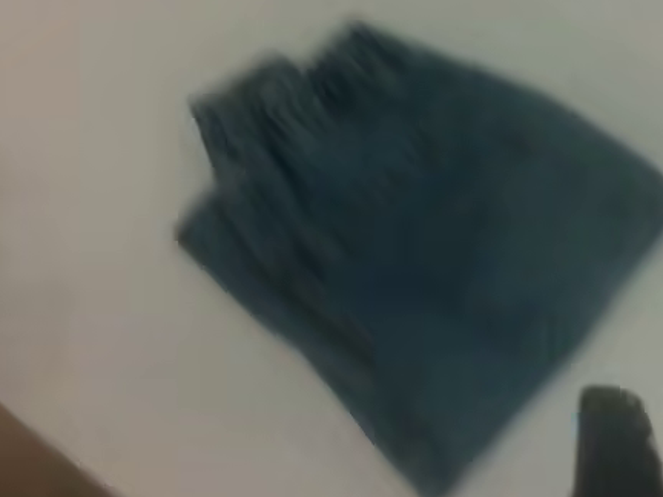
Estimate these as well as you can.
The depth of the pants is 61.9 centimeters.
The breadth of the pants is about 29.3 centimeters.
